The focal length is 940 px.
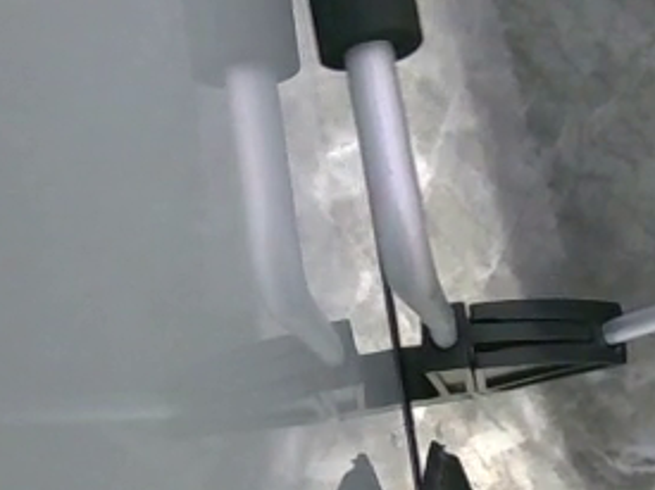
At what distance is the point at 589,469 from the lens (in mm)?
201

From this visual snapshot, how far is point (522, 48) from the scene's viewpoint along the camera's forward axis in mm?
215

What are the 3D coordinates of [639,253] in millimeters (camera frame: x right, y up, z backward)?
(63, -2, -185)

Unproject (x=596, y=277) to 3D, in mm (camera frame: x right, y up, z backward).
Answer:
(58, -7, -197)

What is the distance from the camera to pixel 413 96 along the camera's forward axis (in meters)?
0.254

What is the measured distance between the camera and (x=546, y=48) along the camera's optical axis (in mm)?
207

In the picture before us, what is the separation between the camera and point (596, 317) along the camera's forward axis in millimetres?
169

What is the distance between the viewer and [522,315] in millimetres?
163

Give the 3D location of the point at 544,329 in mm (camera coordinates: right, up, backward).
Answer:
(39, -15, -164)

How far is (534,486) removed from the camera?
21.8cm

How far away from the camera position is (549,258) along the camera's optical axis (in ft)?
0.688

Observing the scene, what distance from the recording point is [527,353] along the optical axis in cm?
16.3
